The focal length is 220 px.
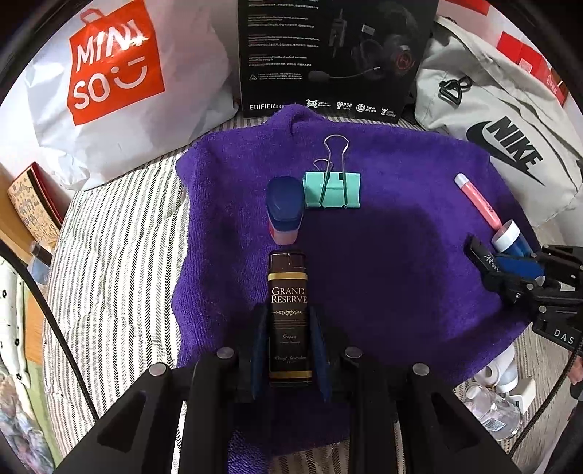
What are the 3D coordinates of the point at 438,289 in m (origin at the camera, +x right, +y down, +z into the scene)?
(0.111, 0.027, 0.136)

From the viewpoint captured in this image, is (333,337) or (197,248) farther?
(197,248)

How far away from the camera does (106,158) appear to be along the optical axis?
143 mm

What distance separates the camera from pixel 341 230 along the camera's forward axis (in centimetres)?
15.3

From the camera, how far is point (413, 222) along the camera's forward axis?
0.529 ft

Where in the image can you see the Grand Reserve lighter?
(288, 317)

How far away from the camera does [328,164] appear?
16.9cm

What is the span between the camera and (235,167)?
0.515 feet

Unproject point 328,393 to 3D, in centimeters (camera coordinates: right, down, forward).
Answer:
(1.4, 5.0, 6.8)

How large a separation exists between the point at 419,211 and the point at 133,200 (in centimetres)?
25.7

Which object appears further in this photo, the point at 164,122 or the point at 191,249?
the point at 164,122

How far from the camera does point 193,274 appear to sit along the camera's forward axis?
10.3 centimetres

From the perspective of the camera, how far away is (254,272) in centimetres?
13.6

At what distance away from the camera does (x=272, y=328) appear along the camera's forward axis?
0.113 m

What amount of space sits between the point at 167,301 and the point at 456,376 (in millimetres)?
208

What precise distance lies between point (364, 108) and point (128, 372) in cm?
35.0

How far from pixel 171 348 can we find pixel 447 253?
215 millimetres

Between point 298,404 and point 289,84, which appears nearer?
point 298,404
